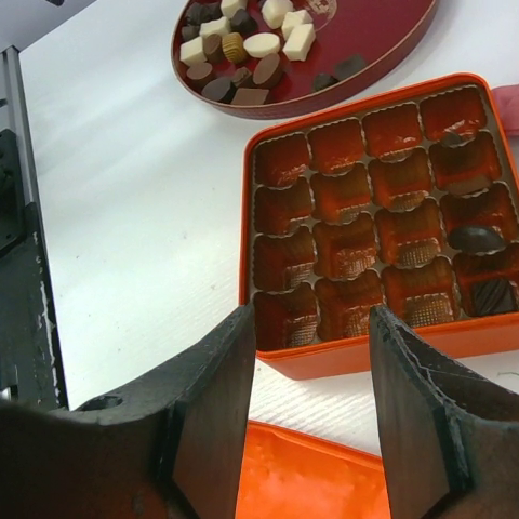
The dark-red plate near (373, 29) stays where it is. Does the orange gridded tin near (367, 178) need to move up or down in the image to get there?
Up
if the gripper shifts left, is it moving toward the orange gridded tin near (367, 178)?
No
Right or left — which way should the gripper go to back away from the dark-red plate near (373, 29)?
Left
